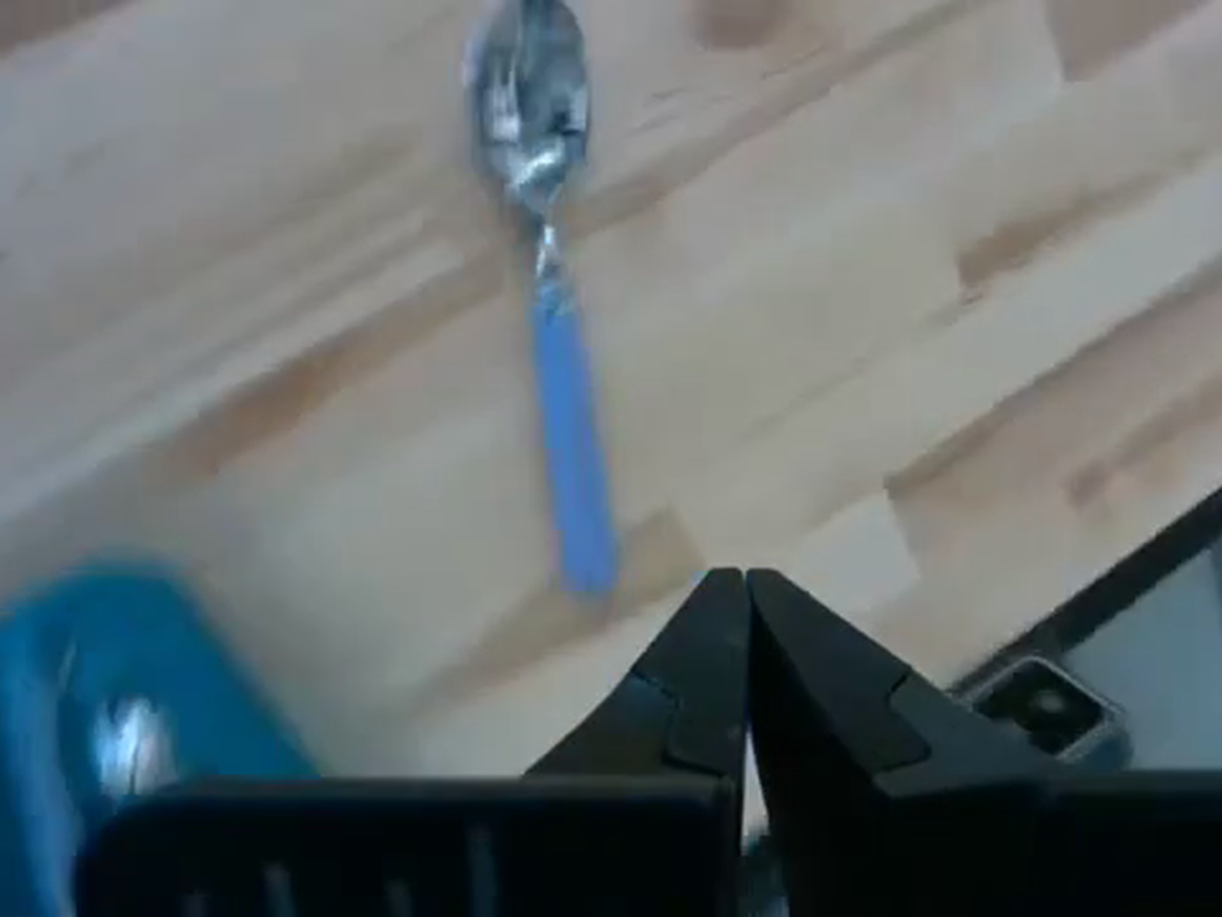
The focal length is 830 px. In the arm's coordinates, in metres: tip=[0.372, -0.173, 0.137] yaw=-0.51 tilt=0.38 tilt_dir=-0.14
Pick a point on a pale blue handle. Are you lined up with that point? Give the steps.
Pale blue handle: pixel (579, 482)
Going straight down, the gripper lands at: (534, 431)
Error right in the picture ≈ 0.014 m
Error up in the picture ≈ -0.016 m
Picture right, in the arm's axes = (cos(yaw), sin(yaw)) = (cos(-0.51), sin(-0.51)) = (0.873, -0.488)
Picture up, in the arm's axes = (-sin(yaw), cos(yaw)) = (0.488, 0.873)
Move = error right × picture right + error up × picture up = 0.014 × (0.873, -0.488) + (-0.016) × (0.488, 0.873) = (0.004, -0.021) m
Goal = tip + move = (0.372, -0.173) + (0.004, -0.021) = (0.376, -0.194) m
Distance to move = √(0.004² + (-0.021)²) = 0.021 m
Lined up (within 0.02 m)? 0.021 ≥ 0.02, so no
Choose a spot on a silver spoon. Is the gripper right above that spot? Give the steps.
Silver spoon: pixel (528, 72)
Going straight down, the gripper lands at: (534, 431)
Error right in the picture ≈ 0.002 m
Error up in the picture ≈ 0.099 m
Picture right, in the arm's axes = (cos(yaw), sin(yaw)) = (cos(-0.51), sin(-0.51)) = (0.873, -0.488)
Picture up, in the arm's axes = (-sin(yaw), cos(yaw)) = (0.488, 0.873)
Move = error right × picture right + error up × picture up = 0.002 × (0.873, -0.488) + 0.099 × (0.488, 0.873) = (0.050, 0.085) m
Goal = tip + move = (0.372, -0.173) + (0.050, 0.085) = (0.422, -0.088) m
Distance to move = √(0.050² + 0.085²) = 0.099 m
Lined up (within 0.02 m)? 0.099 ≥ 0.02, so no
